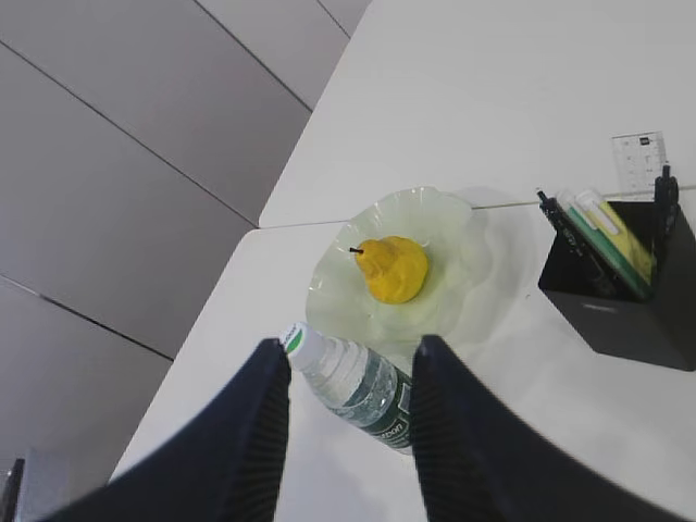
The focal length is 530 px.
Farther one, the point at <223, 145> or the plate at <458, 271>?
the point at <223, 145>
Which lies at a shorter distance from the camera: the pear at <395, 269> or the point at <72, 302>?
the pear at <395, 269>
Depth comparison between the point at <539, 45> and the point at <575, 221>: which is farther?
the point at <539, 45>
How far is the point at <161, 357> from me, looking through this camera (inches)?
roughly 52.2 inches
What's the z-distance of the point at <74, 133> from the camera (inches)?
roughly 48.0 inches
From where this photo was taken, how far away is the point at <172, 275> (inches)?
roughly 53.3 inches
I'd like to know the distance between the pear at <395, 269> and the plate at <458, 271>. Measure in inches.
roughly 2.6 inches
